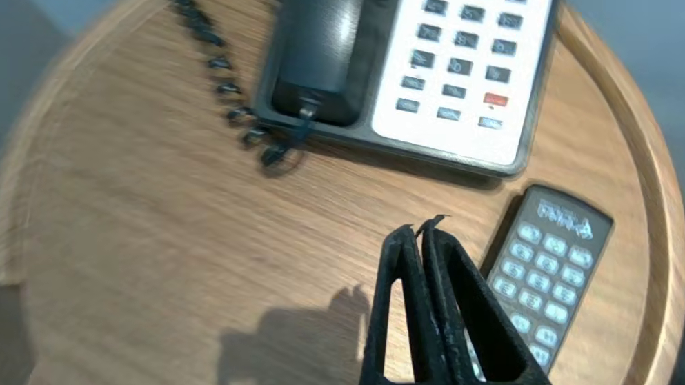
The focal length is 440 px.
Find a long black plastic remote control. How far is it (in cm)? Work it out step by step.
Pixel: (558, 234)
Opposite edges: (497, 256), (583, 294)
Size in the image = √((583 - 497)² + (294 - 256)²) = 94 px
Real size ≈ 4.7 cm
Distance from the camera = focal length · real size / size in the image = 440 · 4.7 / 94 = 22.0 cm
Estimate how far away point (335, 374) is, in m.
0.243
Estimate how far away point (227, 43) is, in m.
0.285
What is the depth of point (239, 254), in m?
0.256
